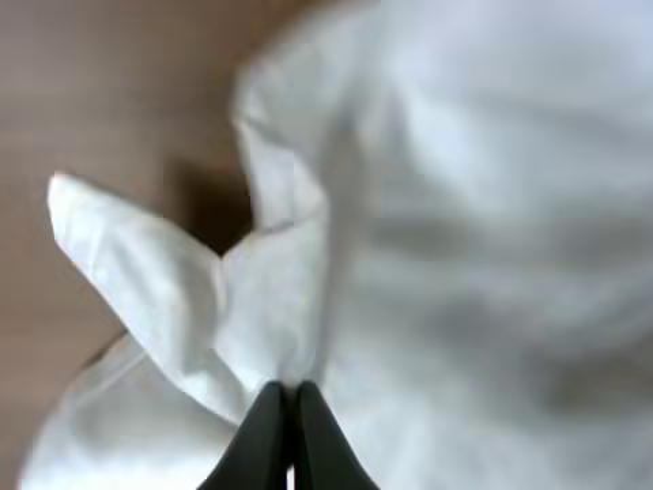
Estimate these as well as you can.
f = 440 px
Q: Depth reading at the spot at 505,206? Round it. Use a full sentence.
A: The estimated depth of the spot at 505,206 from the camera is 21 cm.
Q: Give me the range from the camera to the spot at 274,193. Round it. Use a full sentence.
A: The spot at 274,193 sits 19 cm from the camera.
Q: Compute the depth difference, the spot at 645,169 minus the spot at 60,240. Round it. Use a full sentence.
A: The camera's distance to the spot at 645,169 is greater than its distance to the spot at 60,240 by 3 cm.
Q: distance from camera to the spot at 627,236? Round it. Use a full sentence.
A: The spot at 627,236 sits 22 cm from the camera.
